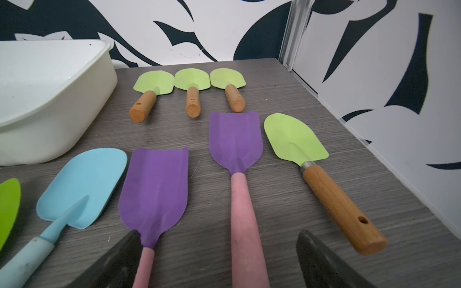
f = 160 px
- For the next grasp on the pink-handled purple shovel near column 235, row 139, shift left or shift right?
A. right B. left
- A. right
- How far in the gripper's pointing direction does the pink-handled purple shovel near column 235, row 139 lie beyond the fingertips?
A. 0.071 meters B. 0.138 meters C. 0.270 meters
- B. 0.138 meters
